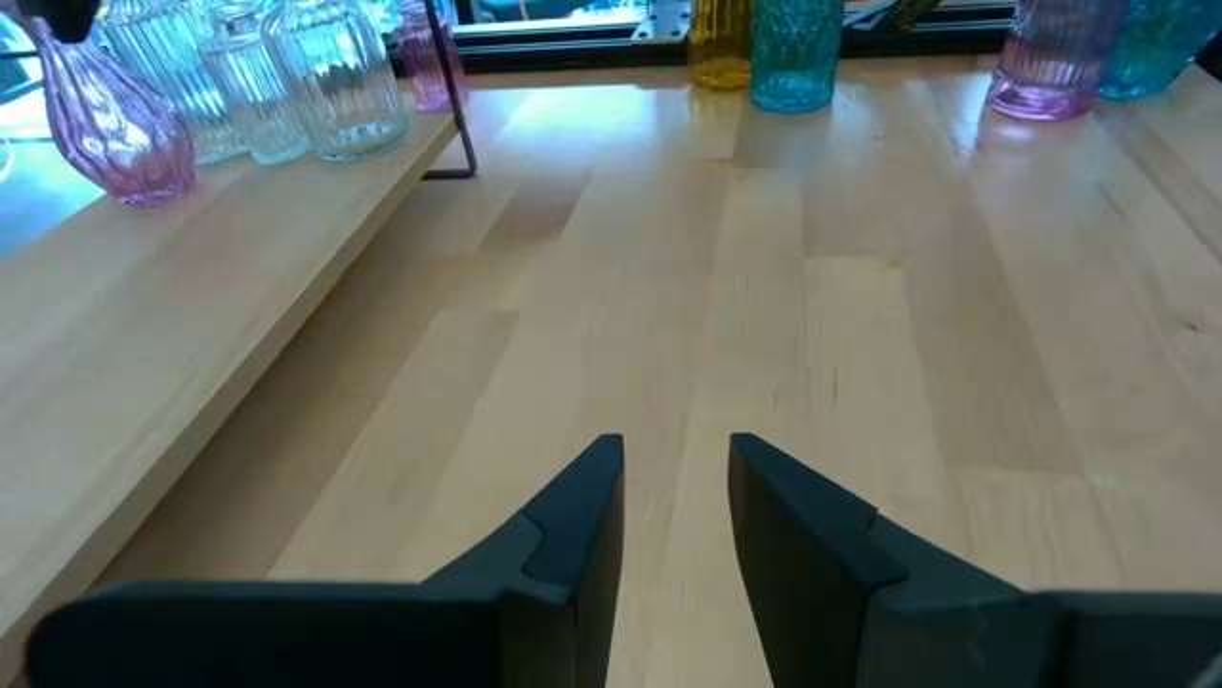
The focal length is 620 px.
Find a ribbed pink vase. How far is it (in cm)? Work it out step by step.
Location: (121, 134)
Opposite edges: (65, 155), (130, 75)
Size in pixels = √((130 − 65)² + (155 − 75)²) = 103 px
True size ≈ 5.5 cm
Distance = focal length × true size ÷ size in pixels = 620 × 5.5 ÷ 103 = 33.1 cm
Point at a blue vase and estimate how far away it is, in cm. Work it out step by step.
Location: (795, 48)
Opposite edges: (753, 56), (837, 56)
Size in pixels = 837 − 753 = 84 px
True size ≈ 6.0 cm
Distance = focal length × true size ÷ size in pixels = 620 × 6.0 ÷ 84 = 44.3 cm
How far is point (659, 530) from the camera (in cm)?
21.8
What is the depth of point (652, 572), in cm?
20.7
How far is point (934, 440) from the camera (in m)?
0.233
